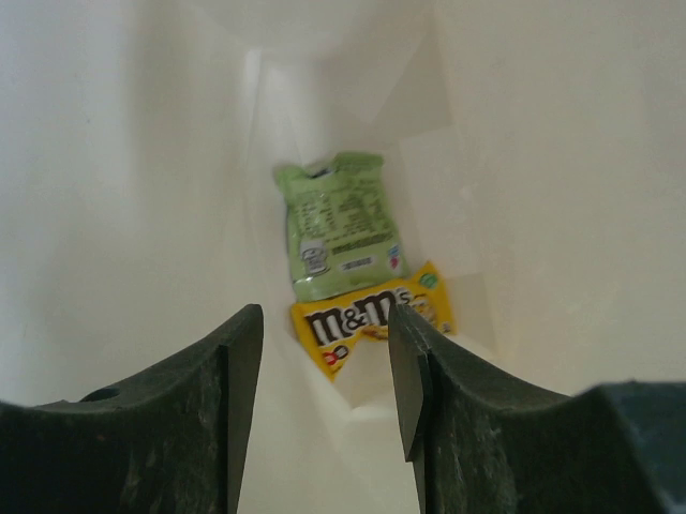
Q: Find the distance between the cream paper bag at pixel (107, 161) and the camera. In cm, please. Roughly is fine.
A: 24 cm
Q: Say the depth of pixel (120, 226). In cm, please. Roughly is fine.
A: 24 cm
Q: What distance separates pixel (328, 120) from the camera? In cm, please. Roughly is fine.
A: 34 cm
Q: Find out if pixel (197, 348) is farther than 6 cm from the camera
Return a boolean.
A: true
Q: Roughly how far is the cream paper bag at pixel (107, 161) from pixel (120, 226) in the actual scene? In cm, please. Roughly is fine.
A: 4 cm
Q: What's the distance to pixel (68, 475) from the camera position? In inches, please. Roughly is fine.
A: 2 in
